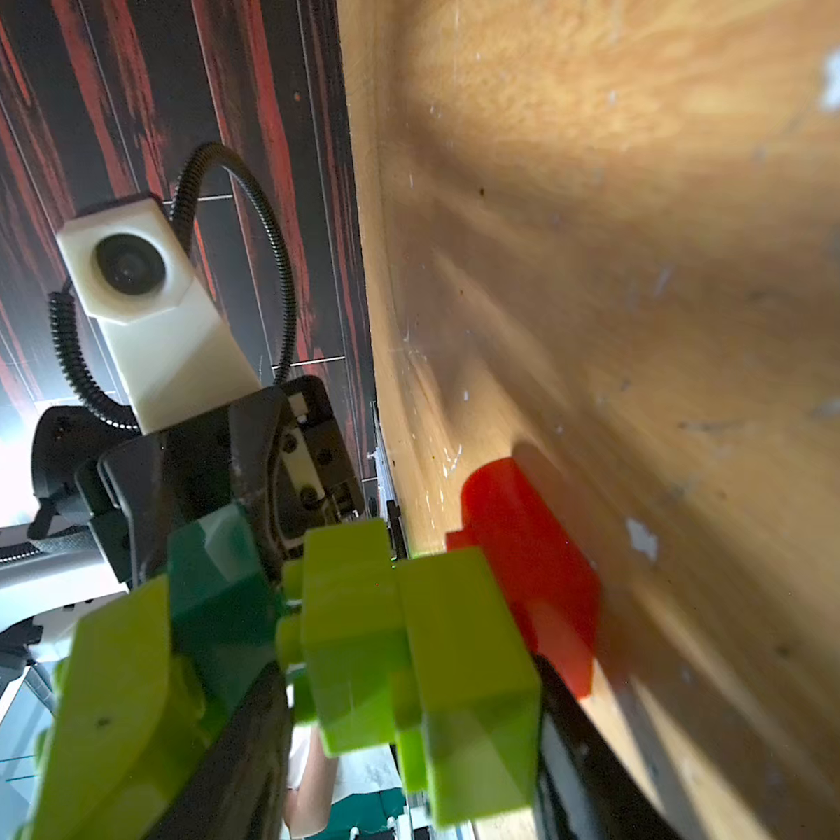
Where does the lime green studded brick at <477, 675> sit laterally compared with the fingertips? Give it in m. With respect to the gripper tips, the lateral displacement of the lime green studded brick at <477, 675> is 0.013 m to the right.
